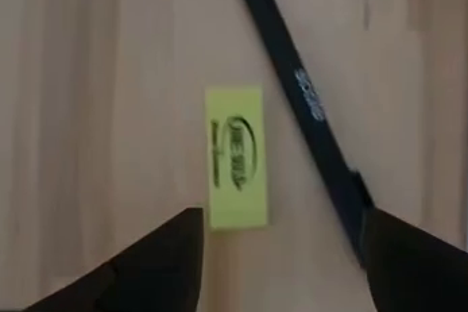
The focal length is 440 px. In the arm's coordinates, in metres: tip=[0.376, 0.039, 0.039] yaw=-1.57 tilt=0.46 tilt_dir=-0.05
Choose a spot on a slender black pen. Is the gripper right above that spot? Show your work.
Slender black pen: at (297, 88)
Spot straight below the gripper: (277, 225)
Gap right in the image ≈ 0.007 m
Gap up in the image ≈ 0.047 m
Image right, in the arm's axes = (cos(yaw), sin(yaw)) = (cos(-1.57), sin(-1.57)) = (0.001, -1.000)
Image up, in the arm's axes = (-sin(yaw), cos(yaw)) = (1.000, 0.001)
Move = gap right × image right + gap up × image up = 0.007 × (0.001, -1.000) + 0.047 × (1.000, 0.001) = (0.047, -0.007) m
Target = tip + move = (0.376, 0.039) + (0.047, -0.007) = (0.423, 0.032) m
Length of the move = √(0.047² + (-0.007)²) = 0.048 m
Lined up (within 0.02 m)? 0.048 ≥ 0.02, so no
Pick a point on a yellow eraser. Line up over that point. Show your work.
Yellow eraser: at (236, 158)
Spot straight below the gripper: (277, 225)
Gap right in the image ≈ -0.014 m
Gap up in the image ≈ 0.023 m
Image right, in the arm's axes = (cos(yaw), sin(yaw)) = (cos(-1.57), sin(-1.57)) = (0.001, -1.000)
Image up, in the arm's axes = (-sin(yaw), cos(yaw)) = (1.000, 0.001)
Move = gap right × image right + gap up × image up = -0.014 × (0.001, -1.000) + 0.023 × (1.000, 0.001) = (0.023, 0.014) m
Target = tip + move = (0.376, 0.039) + (0.023, 0.014) = (0.399, 0.053) m
Length of the move = √(0.023² + 0.014²) = 0.027 m
Lined up before the move (within 0.02 m)? 0.027 ≥ 0.02, so no
